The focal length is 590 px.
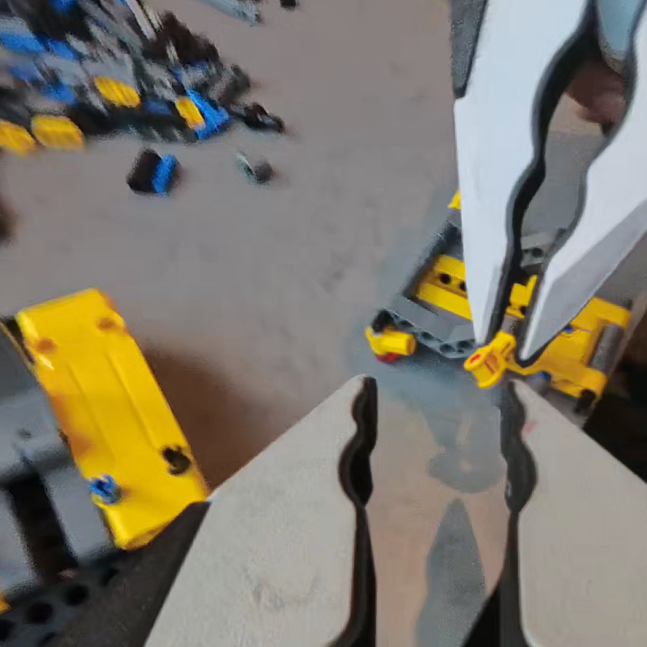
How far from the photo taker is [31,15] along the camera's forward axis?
12.06 inches

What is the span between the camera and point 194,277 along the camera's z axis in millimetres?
234

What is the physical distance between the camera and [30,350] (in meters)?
0.175

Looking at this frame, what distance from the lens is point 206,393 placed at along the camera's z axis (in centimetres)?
20.5

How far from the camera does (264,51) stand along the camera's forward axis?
0.315m

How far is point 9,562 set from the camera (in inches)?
5.55

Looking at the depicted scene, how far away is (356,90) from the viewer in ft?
0.991
